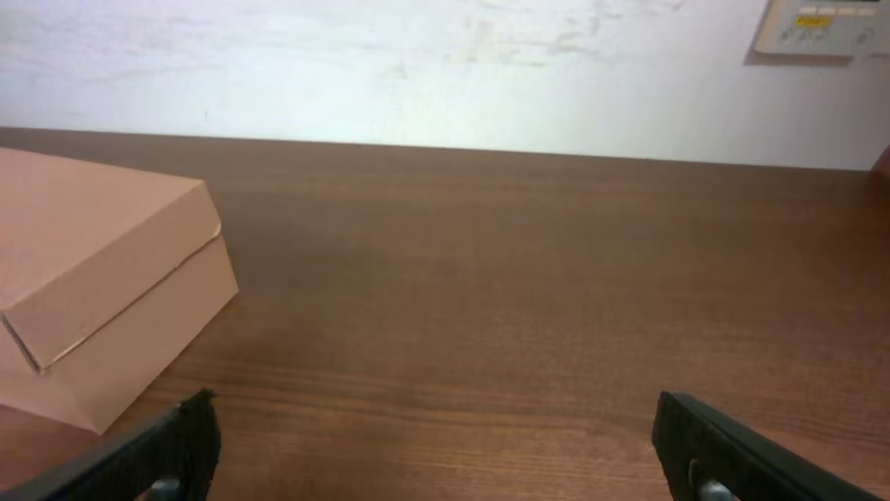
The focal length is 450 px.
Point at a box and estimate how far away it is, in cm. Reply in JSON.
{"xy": [118, 279], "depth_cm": 25.1}
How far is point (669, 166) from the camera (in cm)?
59.2
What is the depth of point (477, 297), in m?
0.369
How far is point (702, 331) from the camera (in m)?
0.345
